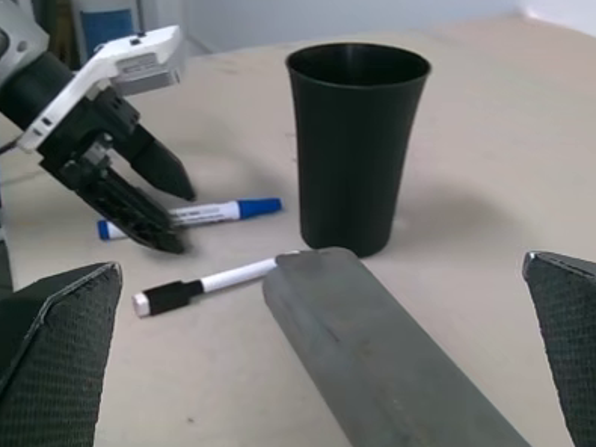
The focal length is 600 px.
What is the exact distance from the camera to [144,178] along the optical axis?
430 mm

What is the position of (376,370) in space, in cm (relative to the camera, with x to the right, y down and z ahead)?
(3.4, 6.3, 25.5)

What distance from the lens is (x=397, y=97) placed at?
13.13 inches

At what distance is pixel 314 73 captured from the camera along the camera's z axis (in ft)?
1.277

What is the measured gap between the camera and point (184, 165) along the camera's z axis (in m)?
0.487

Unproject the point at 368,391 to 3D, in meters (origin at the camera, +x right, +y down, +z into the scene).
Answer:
(0.029, 0.069, 0.245)

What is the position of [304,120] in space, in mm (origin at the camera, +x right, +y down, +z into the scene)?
(4, -59, 345)

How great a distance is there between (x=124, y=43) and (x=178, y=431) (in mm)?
236

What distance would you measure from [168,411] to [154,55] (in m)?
0.209

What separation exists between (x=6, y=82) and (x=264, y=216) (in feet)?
0.605

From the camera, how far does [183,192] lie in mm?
437

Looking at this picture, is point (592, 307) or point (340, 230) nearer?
point (592, 307)

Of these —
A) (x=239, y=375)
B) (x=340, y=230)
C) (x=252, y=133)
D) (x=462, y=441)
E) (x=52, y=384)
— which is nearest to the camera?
(x=52, y=384)

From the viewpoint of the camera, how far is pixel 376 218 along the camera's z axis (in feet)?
1.235

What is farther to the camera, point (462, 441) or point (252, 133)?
point (252, 133)

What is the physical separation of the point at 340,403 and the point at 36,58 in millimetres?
276

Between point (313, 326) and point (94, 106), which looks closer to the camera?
point (313, 326)

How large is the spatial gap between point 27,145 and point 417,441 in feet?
0.894

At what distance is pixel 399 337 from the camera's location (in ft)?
0.910

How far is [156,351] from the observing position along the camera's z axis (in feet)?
1.004

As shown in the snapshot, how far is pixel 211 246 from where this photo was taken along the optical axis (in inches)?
15.33

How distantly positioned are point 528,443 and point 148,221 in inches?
9.60

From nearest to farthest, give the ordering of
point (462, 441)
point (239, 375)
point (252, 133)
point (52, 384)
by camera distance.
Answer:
1. point (52, 384)
2. point (462, 441)
3. point (239, 375)
4. point (252, 133)
